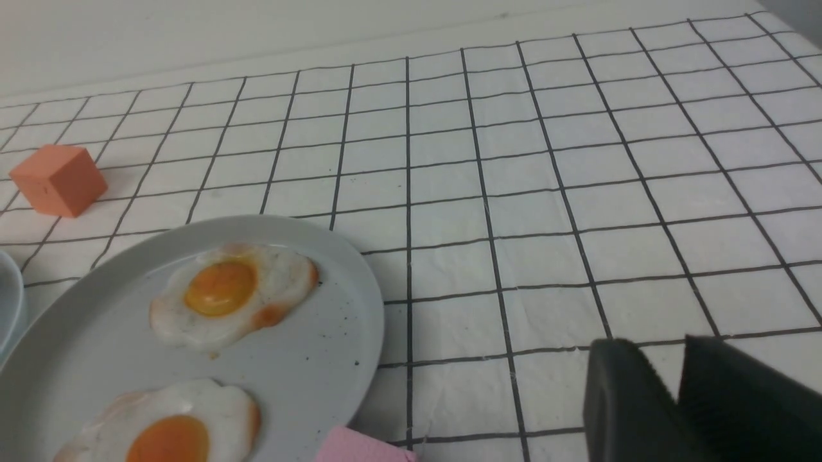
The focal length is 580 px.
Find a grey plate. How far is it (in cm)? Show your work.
Location: (90, 355)
Endpoints: (22, 338), (382, 338)
Size in pixels = 382 - 22 = 360 px
Real size ~ 18.2 cm
Depth = focal length * real size / size in pixels = 580 * 18.2 / 360 = 29.3 cm
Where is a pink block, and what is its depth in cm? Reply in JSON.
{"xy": [349, 444], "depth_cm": 22.4}
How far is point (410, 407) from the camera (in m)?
0.26
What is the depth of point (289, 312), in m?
0.31
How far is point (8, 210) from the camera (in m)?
0.42
